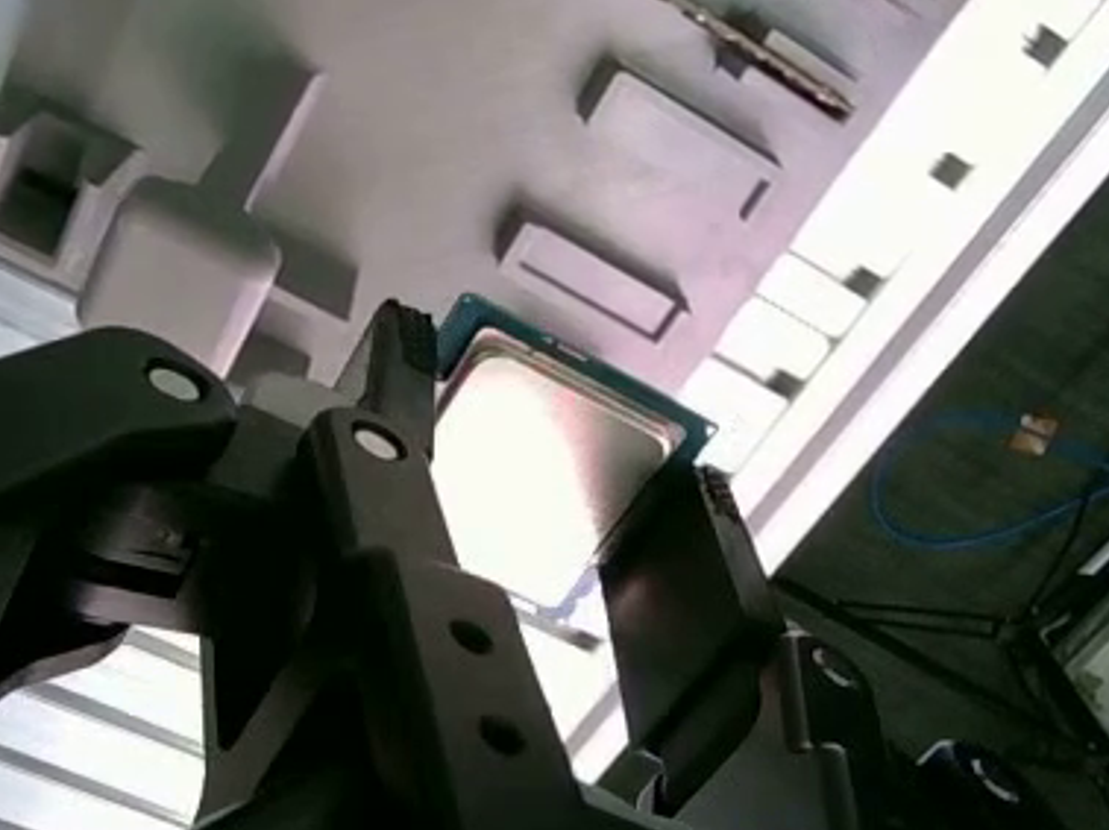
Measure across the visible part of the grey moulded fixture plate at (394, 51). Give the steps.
Real span: about 24.4 cm
Opposite edges: (6, 81), (882, 111)
Apparent span = sqrt((882 - 6)^2 + (111 - 81)^2) = 877 px
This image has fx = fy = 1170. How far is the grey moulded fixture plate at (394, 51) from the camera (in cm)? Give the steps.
Depth = focal length * real span / apparent span = 1170 * 24.4 / 877 = 32.6 cm
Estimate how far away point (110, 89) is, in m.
0.320
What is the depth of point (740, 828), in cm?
10.8
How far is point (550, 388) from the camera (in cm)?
14.0
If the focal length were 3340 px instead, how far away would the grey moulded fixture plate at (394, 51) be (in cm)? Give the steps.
Depth = focal length * real span / apparent span = 3340 * 24.4 / 877 = 92.9 cm
